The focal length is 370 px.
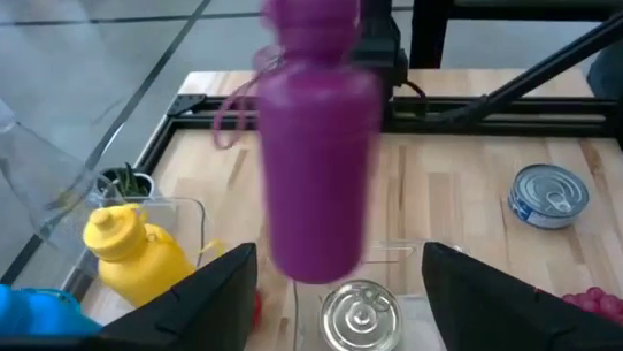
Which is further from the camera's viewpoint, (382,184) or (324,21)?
(382,184)

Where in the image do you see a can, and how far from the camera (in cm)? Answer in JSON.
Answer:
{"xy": [360, 320], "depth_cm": 37.7}

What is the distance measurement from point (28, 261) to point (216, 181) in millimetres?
1555

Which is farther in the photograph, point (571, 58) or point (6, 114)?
point (571, 58)

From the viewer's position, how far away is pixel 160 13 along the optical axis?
324.5 centimetres

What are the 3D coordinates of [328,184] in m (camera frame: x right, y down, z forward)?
(0.009, 0.005, 0.208)

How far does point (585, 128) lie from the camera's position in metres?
0.559

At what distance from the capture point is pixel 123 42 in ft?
9.745

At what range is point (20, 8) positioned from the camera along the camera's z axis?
3716 mm

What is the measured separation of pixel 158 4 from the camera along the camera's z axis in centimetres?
338.1

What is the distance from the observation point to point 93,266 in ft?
1.241

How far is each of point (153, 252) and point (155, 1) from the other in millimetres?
3697

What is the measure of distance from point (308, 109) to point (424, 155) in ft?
1.414

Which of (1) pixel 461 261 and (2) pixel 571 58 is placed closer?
(1) pixel 461 261

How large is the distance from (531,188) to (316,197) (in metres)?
0.392

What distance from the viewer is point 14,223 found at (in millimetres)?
1783

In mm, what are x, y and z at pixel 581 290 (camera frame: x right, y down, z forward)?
(306, 131, 416)

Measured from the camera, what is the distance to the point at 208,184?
1.948 ft
